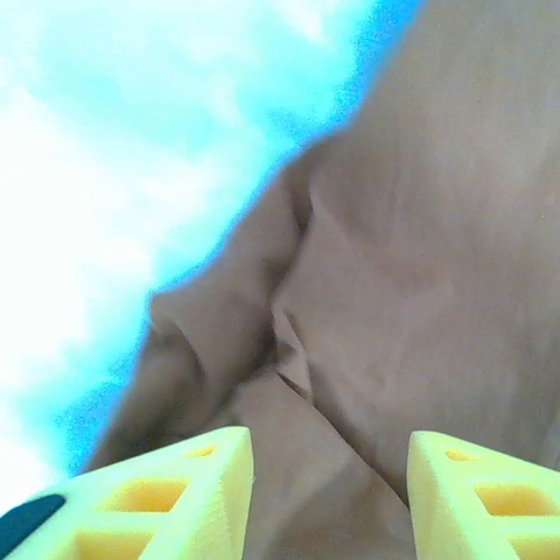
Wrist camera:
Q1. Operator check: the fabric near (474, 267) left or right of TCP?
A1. right

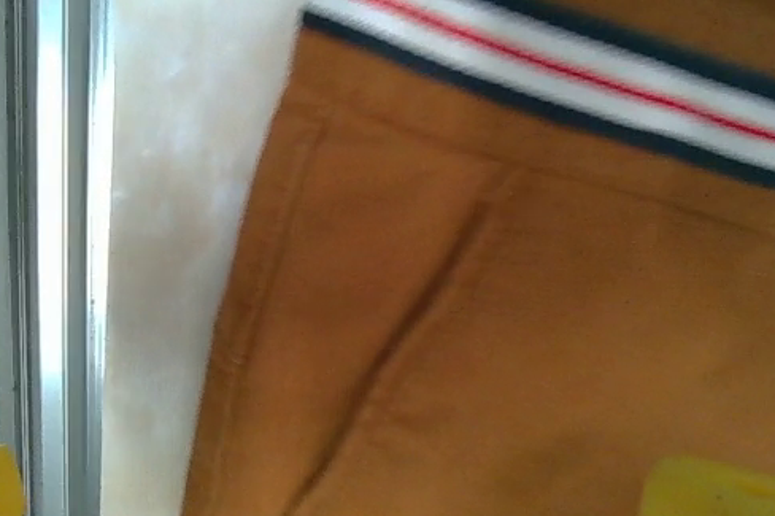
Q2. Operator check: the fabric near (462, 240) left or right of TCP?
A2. right

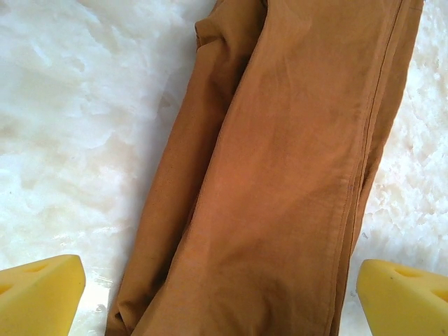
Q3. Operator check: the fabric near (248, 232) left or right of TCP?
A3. right

